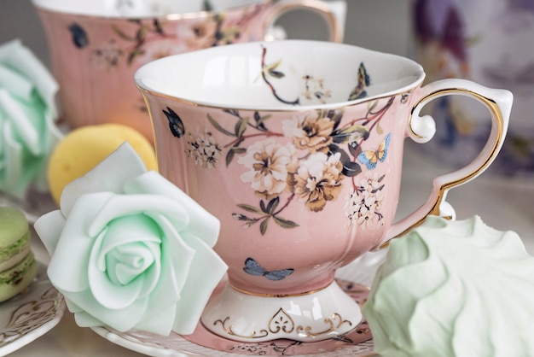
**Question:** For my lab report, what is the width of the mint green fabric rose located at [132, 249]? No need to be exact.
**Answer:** 2 in, roughly.

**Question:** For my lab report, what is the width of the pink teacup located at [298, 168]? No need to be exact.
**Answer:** 4 in, roughly.

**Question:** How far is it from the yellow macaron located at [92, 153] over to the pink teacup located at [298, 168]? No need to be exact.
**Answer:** ~5 in

